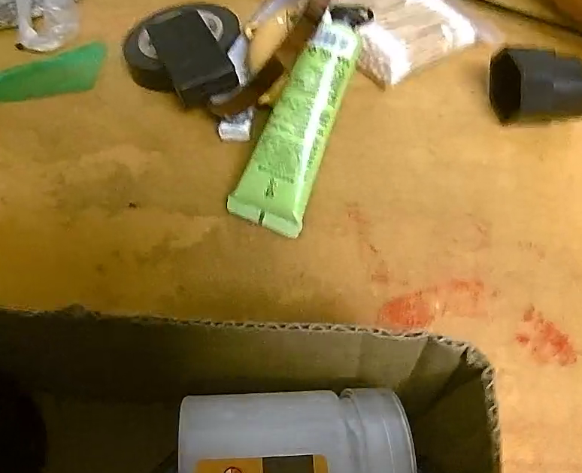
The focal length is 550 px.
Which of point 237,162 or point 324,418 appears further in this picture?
point 237,162

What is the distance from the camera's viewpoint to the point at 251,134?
0.293 metres

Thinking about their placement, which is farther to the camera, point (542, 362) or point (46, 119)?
point (46, 119)

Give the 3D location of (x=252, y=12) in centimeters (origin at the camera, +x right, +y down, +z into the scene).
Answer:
(-2.6, -15.4, 36.6)

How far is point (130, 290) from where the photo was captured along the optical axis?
0.252m

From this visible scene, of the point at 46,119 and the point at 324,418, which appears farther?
the point at 46,119

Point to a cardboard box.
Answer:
(173,332)

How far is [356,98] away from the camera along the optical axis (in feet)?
1.006

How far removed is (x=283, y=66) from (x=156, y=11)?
173 mm

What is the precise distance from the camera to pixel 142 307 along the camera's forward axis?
24.7cm

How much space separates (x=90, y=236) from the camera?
271 millimetres

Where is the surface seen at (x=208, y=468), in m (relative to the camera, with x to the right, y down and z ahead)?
(-0.017, 0.047, 0.107)

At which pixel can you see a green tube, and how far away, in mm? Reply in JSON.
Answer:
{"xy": [301, 129], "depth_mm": 253}

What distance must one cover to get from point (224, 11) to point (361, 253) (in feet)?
0.620

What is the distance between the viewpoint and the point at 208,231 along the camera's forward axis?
0.265 metres

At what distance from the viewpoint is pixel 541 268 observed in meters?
0.241

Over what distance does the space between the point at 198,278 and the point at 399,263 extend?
3.55 inches

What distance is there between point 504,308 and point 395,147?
10.1 centimetres

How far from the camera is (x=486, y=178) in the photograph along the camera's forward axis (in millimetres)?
271
